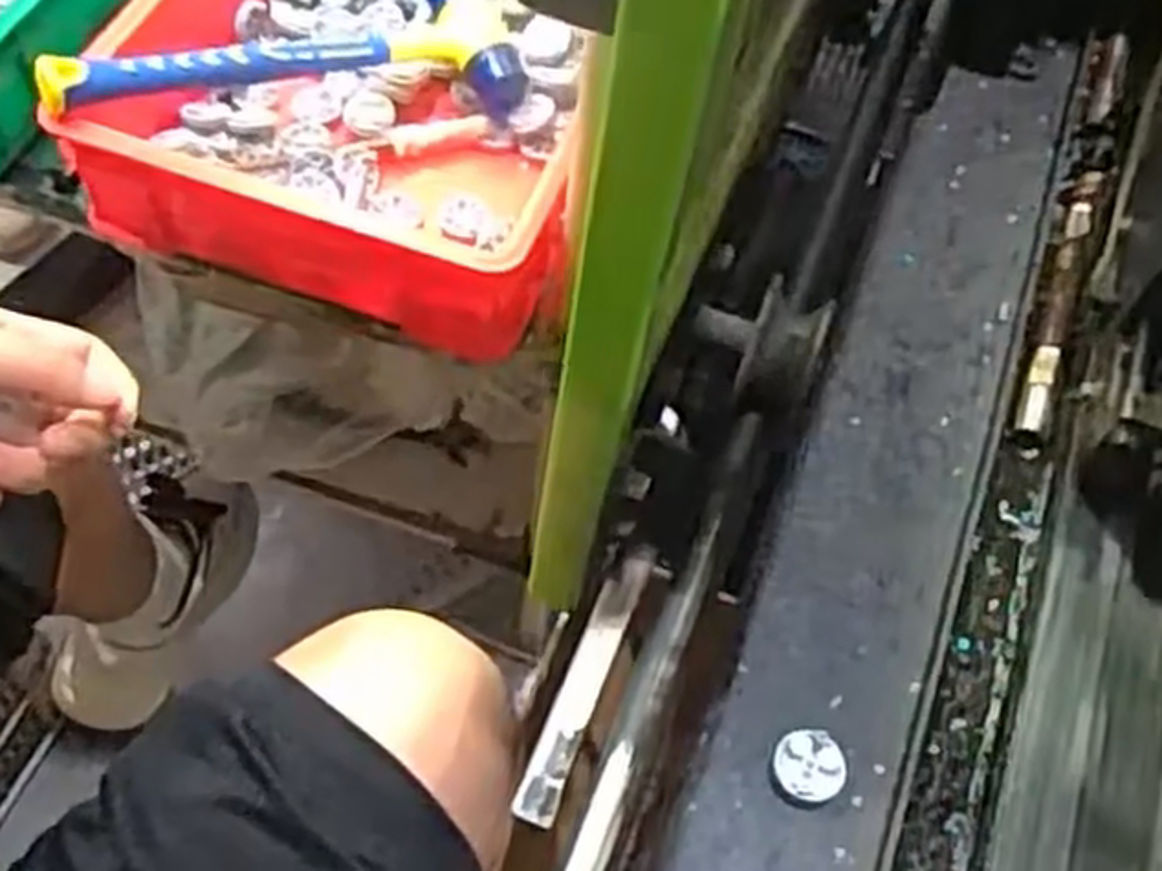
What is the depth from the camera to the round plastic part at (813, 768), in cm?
52.2
